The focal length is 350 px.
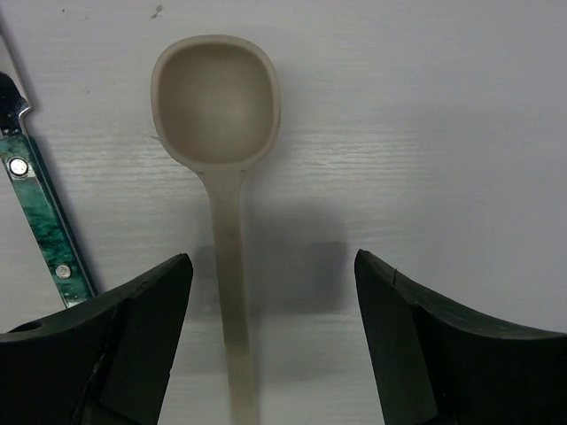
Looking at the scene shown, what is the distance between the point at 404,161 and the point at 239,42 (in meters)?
0.087

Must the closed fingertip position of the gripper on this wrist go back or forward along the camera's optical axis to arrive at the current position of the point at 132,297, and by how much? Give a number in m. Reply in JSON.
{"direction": "back", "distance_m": 0.054}

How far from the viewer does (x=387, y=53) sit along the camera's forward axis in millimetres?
151

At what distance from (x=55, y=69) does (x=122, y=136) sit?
0.037 m

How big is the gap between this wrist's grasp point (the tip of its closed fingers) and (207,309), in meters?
0.041

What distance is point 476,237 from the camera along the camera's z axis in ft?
0.548

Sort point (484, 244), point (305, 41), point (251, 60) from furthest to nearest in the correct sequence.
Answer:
point (484, 244)
point (305, 41)
point (251, 60)

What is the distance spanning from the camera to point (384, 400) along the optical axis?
112 mm

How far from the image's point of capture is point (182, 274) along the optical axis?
13.6cm

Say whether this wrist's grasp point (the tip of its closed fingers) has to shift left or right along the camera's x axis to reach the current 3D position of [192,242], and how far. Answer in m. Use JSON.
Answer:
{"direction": "left", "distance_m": 0.036}

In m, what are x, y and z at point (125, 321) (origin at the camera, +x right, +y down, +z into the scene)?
(-0.041, 0.027, 0.089)

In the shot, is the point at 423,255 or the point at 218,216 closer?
the point at 218,216

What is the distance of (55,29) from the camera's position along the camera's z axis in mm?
139

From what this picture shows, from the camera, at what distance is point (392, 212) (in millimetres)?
162

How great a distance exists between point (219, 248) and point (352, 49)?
0.101 meters

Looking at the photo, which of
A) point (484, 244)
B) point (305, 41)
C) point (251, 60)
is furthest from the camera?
point (484, 244)

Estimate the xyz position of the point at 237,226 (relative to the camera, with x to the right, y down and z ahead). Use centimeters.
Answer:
(-1.8, 0.4, 13.6)

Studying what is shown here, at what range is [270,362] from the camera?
0.551ft

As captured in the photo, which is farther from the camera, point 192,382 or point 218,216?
point 192,382

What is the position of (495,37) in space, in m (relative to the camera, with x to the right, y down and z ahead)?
(0.094, -0.079, 0.154)

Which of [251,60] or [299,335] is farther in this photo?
[299,335]

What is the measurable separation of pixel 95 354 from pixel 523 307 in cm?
19.0

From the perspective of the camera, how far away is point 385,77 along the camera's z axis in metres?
0.153

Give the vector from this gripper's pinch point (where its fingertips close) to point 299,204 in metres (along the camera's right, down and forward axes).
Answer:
(0.011, -0.024, 0.009)

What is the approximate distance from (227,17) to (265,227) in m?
0.090

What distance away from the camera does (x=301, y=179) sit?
0.513 feet

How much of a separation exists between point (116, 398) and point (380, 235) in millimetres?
121
